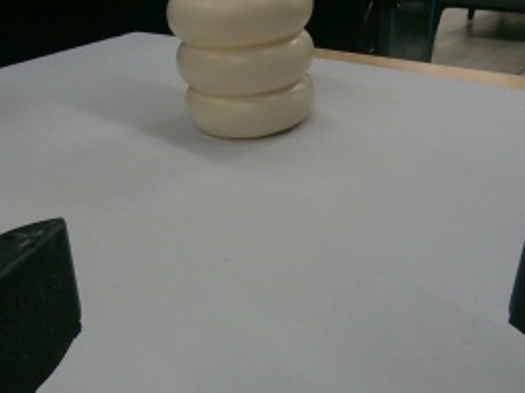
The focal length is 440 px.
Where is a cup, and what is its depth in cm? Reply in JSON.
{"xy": [244, 65], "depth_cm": 29.4}
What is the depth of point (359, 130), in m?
0.328
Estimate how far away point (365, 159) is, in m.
0.291
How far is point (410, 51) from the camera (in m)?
1.914
